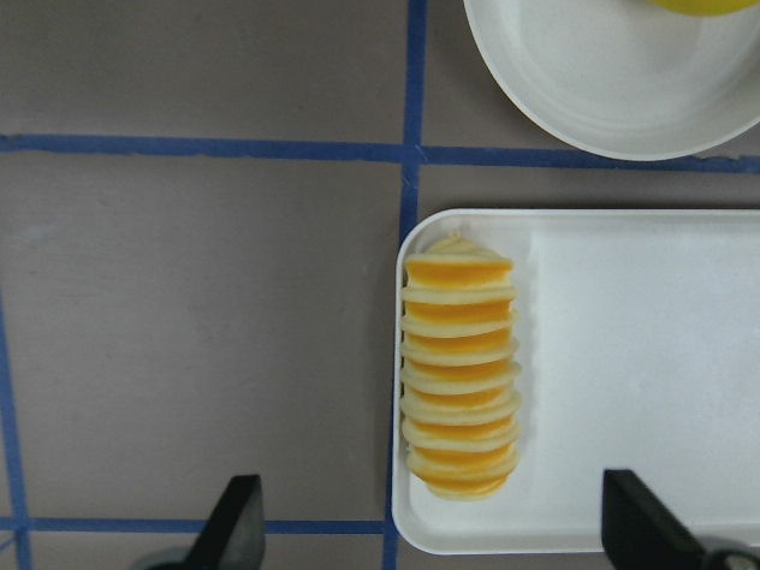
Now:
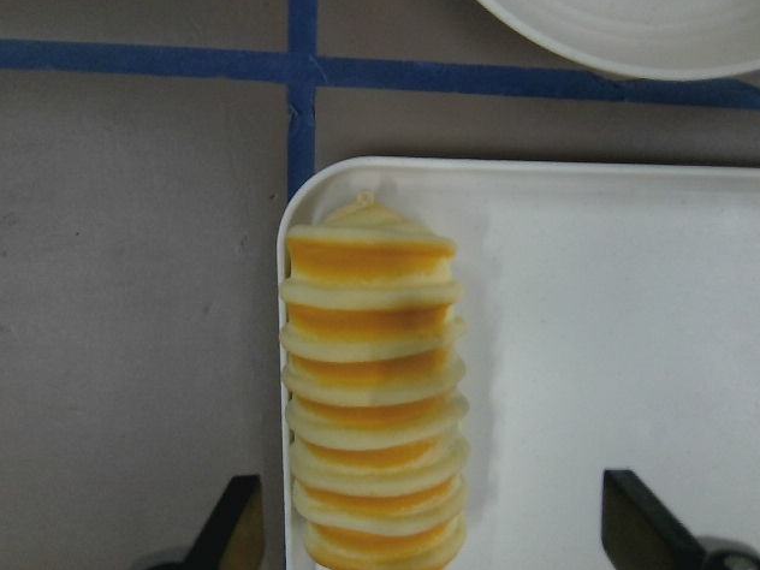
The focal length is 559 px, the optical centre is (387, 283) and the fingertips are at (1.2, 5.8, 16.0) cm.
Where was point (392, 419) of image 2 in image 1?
[476, 373]
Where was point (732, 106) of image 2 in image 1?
[682, 169]
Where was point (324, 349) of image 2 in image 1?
[437, 330]
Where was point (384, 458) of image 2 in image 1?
[471, 400]
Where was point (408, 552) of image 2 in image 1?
[484, 464]
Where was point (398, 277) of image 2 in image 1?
[481, 283]
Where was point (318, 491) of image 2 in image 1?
[427, 424]
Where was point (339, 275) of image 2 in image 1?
[445, 283]
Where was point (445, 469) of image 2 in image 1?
[508, 408]
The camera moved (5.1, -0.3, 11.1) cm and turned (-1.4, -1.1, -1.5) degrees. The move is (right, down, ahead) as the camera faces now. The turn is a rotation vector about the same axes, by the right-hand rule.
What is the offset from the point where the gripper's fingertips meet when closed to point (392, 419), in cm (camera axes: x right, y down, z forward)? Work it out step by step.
Same point in image 1: (476, 373)
Lens distortion: small
Without the rotation = (476, 373) rotated by (1.4, 1.1, 1.5) degrees = (484, 362)
Disparity in x = 484 − 392 = 92 px
Pixels from centre = 484 − 387 = 97 px
Depth = (focal length × move right − pixels from centre × move ahead) ÷ disparity = (559 × 5.1 − 97 × 11.1) ÷ 92 = (2850.9 − 1076.7) ÷ 92 = 1774.2 ÷ 92 = 19.3 cm
Right of the camera = (x − centre x) × depth ÷ focal length = (392 − 387) × 19.3 ÷ 559 = 0.2 cm
Down from the camera = (y − centre y) × depth ÷ focal length = (419 − 283) × 19.3 ÷ 559 = 4.7 cm
From the fingertips = (right, down, depth) − fingertips = (0.2, 4.7, 19.3) − (1.2, 5.8, 16.0) = (-1.0, -1.1, 3.3) cm
Between the fingers? no
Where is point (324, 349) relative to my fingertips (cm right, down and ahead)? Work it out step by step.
Same point in image 1: (437, 330)
Lens distortion: small
Without the rotation = (437, 330) rotated by (1.4, 1.1, 1.5) degrees = (447, 318)
Disparity in x = 447 − 324 = 123 px
Pixels from centre = 447 − 387 = 60 px
Depth = (focal length × move right − pixels from centre × move ahead) ÷ disparity = (559 × 5.1 − 60 × 11.1) ÷ 123 = (2850.9 − 666) ÷ 123 = 2184.9 ÷ 123 = 17.8 cm
Right of the camera = (x − centre x) × depth ÷ focal length = (324 − 387) × 17.8 ÷ 559 = -2.0 cm
Down from the camera = (y − centre y) × depth ÷ focal length = (349 − 283) × 17.8 ÷ 559 = 2.1 cm
From the fingertips = (right, down, depth) − fingertips = (-2.0, 2.1, 17.8) − (1.2, 5.8, 16.0) = (-3.2, -3.7, 1.8) cm
Between the fingers? no
